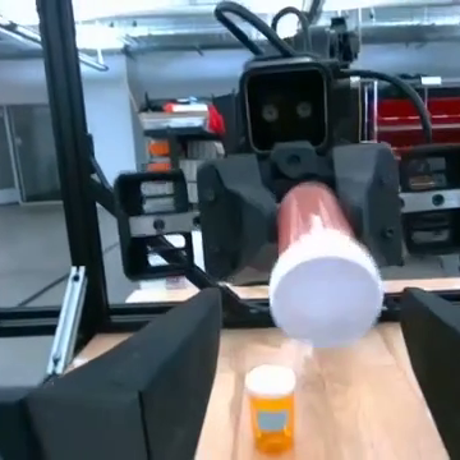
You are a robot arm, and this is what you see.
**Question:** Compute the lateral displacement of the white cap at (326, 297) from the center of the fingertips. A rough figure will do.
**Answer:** Right: 2 mm

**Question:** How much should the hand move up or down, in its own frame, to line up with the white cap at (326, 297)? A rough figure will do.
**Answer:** Up: 9 mm

